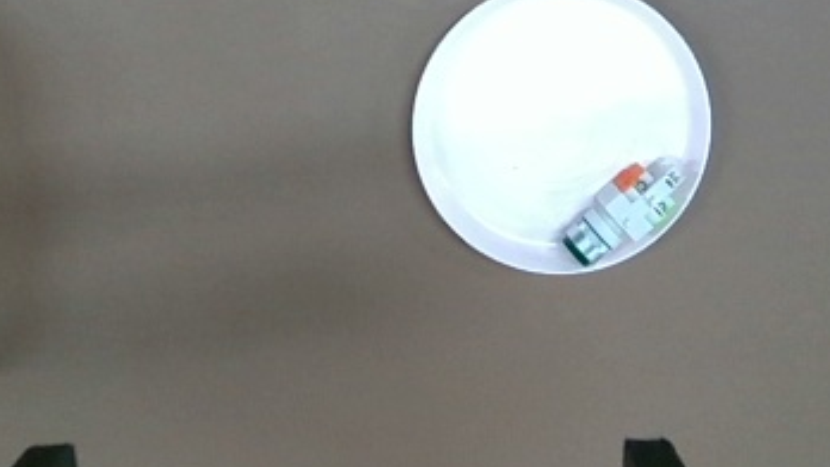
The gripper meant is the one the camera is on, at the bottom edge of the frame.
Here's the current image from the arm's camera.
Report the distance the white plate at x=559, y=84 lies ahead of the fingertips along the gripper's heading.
Around 423 mm to go.
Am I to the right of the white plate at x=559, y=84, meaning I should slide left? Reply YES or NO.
NO
